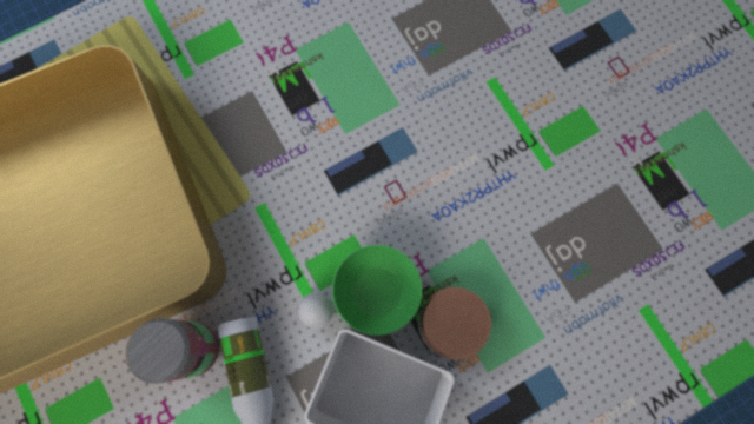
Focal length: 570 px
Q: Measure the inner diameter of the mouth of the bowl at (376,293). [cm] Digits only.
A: 10.3
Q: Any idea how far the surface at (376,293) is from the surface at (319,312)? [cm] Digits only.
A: 7.9
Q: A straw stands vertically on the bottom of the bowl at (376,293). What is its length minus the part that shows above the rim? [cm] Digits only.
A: 4.3
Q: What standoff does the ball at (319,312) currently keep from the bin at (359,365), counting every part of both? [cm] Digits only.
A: 2.2
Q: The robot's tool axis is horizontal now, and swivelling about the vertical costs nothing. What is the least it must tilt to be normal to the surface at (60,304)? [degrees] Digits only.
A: 90
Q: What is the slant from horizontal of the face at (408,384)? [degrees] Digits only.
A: 0
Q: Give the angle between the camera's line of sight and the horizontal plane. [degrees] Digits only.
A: 77
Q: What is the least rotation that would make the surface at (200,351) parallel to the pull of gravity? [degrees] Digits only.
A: 0
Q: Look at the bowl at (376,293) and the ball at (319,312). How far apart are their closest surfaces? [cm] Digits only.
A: 0.8
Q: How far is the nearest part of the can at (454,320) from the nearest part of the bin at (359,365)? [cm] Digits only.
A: 1.4
